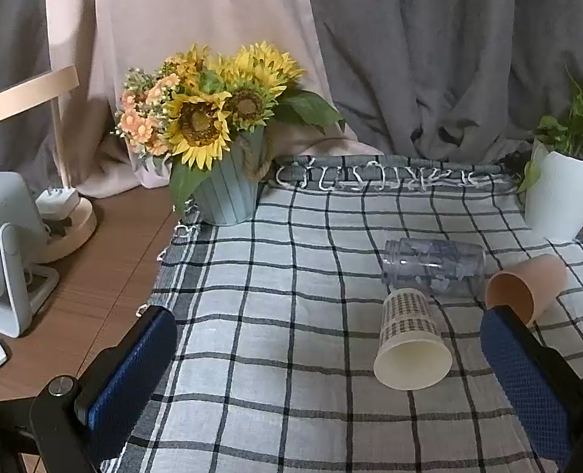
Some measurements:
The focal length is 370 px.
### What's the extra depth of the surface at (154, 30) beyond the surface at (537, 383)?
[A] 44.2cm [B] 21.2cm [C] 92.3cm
[A] 44.2cm

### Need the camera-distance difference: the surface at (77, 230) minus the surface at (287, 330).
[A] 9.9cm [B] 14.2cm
[B] 14.2cm

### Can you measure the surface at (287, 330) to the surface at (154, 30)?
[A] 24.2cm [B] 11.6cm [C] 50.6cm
[C] 50.6cm

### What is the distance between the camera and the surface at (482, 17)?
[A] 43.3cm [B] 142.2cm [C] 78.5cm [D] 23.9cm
[A] 43.3cm

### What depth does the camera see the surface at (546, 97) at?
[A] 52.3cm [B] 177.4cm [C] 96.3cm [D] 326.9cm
[A] 52.3cm

